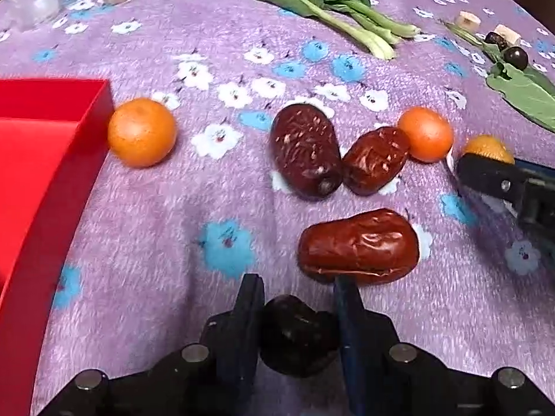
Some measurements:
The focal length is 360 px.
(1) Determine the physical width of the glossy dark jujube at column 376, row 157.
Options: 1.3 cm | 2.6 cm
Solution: 2.6 cm
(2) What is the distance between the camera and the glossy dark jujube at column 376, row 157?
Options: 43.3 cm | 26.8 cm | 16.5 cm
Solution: 16.5 cm
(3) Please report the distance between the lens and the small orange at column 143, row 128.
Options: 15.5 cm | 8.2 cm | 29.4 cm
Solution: 15.5 cm
